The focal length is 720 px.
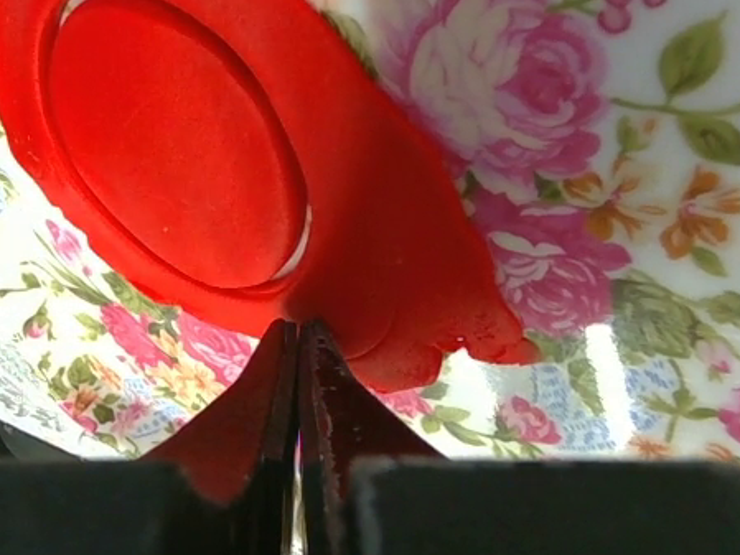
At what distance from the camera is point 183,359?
201 mm

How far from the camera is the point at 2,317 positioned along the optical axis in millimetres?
265

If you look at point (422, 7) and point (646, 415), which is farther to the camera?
point (646, 415)

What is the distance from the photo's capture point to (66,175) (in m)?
0.155

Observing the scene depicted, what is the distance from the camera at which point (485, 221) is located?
0.110 metres

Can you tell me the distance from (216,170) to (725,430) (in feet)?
0.306

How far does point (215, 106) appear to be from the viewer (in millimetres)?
118

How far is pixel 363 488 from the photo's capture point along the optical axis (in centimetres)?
3.5

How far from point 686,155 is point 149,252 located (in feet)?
0.375

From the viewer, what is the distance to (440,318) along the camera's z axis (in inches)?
4.94

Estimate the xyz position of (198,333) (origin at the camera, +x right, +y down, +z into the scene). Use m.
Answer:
(-0.045, 0.015, 0.185)

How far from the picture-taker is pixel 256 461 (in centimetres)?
7.6

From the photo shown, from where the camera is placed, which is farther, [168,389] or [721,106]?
[168,389]

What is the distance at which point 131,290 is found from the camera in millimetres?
189

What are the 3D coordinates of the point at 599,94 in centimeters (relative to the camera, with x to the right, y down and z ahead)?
(2.8, -2.2, 8.8)

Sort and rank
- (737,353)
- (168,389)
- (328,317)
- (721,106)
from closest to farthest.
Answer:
(721,106)
(737,353)
(328,317)
(168,389)

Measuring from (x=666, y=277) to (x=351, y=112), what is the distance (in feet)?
0.164

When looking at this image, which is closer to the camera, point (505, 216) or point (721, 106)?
point (721, 106)

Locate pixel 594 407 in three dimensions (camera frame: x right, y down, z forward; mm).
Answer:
(37, 22, 125)

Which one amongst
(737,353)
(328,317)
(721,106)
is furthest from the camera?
(328,317)

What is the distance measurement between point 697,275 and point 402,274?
4.5 cm

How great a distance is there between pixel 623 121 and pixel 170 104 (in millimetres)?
75

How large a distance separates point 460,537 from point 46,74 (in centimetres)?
13.6
